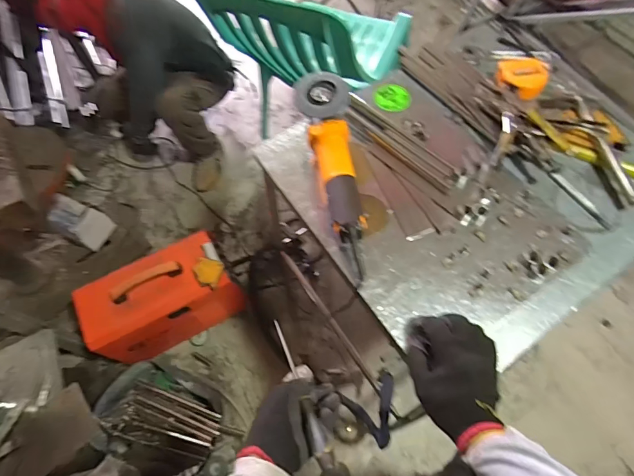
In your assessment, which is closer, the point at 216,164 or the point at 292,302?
the point at 292,302

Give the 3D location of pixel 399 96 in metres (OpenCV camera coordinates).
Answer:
(0.166, -0.283, 0.786)

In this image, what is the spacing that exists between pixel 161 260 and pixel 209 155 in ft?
2.49

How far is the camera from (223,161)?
1941 mm

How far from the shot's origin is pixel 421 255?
2.089 feet

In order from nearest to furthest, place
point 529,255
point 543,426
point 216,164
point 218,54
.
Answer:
1. point 529,255
2. point 543,426
3. point 218,54
4. point 216,164

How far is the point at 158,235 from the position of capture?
1.69 m

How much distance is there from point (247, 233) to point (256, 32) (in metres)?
0.77

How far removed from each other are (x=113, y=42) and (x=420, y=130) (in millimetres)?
1244

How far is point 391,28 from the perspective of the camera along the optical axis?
1.46 metres

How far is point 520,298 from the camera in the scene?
1.953ft

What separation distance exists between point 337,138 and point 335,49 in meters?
0.55

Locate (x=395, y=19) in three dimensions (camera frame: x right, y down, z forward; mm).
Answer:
(293, -817, 1470)

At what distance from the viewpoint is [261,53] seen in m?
1.25

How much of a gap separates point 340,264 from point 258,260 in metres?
1.01

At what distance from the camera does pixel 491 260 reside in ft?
2.09

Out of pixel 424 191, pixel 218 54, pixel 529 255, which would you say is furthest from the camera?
pixel 218 54

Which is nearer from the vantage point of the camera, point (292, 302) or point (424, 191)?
point (424, 191)

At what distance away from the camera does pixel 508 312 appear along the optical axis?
592 mm

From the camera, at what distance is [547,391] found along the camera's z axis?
133.7 cm

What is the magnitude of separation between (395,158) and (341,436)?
40.07 inches

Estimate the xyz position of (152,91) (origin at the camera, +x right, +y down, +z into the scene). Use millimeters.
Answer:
(-640, -567, 1524)

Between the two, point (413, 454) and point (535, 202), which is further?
point (413, 454)
